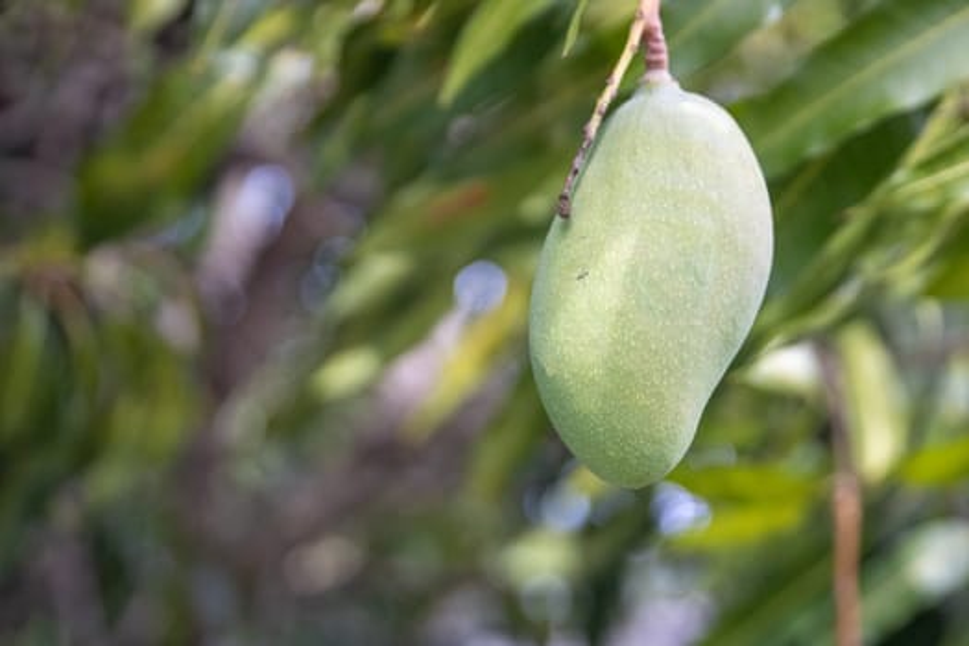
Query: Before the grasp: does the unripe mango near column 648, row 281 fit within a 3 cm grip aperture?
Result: no
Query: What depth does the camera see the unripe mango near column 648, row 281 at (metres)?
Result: 0.652
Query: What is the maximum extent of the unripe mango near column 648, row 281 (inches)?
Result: 4.7
